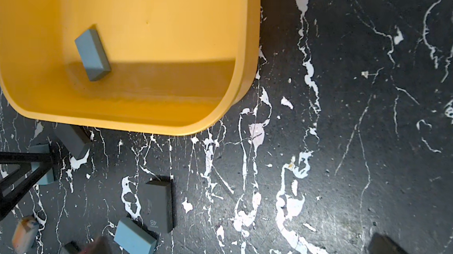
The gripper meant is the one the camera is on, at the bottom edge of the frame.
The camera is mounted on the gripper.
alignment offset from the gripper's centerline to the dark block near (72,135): left by 19.0 centimeters and down by 7.4 centimeters
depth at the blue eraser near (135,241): 26.6 centimeters
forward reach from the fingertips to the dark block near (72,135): 17.8 centimeters
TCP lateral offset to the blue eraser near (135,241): left by 11.2 centimeters
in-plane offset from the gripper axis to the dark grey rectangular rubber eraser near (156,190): left by 8.5 centimeters and down by 9.7 centimeters
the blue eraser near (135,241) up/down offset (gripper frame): down by 15.0 centimeters
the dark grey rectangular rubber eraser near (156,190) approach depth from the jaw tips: 12.5 centimeters
